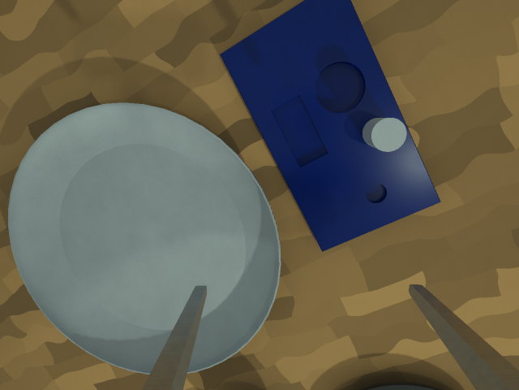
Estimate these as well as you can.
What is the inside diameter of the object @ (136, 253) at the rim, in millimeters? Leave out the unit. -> 207
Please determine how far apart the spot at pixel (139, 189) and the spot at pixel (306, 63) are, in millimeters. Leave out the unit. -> 148
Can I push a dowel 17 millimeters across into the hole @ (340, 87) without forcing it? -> yes
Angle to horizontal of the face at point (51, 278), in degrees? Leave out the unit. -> 25
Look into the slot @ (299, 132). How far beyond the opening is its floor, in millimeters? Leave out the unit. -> 3
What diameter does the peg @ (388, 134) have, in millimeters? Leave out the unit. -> 18
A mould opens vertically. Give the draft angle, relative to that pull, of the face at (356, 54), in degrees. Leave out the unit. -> 90
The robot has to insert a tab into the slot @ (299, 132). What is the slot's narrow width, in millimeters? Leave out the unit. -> 20
